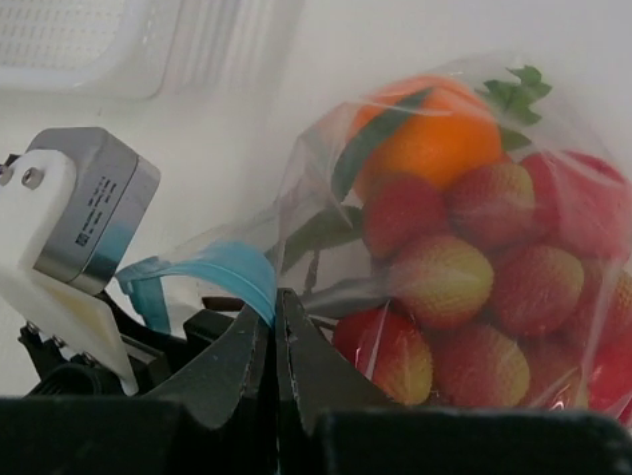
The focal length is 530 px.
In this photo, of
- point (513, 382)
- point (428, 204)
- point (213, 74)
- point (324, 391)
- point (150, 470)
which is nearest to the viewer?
point (150, 470)

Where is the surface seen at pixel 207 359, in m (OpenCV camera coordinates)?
(-0.019, 0.022, 0.093)

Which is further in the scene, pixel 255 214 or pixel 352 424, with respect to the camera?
pixel 255 214

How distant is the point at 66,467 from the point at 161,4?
36.4 cm

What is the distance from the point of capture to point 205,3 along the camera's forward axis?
1.296 feet

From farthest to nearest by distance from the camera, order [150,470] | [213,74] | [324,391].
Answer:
[213,74] > [324,391] > [150,470]

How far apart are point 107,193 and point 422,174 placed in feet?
0.519

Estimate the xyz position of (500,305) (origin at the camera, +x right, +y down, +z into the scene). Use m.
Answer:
(0.083, 0.031, 0.241)

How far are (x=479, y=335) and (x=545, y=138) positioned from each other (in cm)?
14.3

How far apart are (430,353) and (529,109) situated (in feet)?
0.590

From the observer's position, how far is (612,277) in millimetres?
266

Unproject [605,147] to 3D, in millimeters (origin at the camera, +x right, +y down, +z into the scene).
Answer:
(176, -55, 325)

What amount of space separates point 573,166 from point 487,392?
0.470 feet

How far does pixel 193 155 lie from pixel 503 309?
0.776 feet

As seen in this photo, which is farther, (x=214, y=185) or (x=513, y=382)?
(x=214, y=185)

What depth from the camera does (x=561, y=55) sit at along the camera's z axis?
34.0 centimetres

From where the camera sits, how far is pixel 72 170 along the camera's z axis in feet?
0.461

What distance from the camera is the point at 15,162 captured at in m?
0.144

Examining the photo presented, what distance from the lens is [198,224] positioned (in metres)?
0.364

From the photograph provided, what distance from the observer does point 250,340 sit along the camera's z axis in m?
0.103

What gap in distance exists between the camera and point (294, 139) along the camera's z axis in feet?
1.188

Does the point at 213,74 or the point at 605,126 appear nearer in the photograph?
the point at 605,126

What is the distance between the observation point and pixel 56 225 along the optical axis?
13.8cm
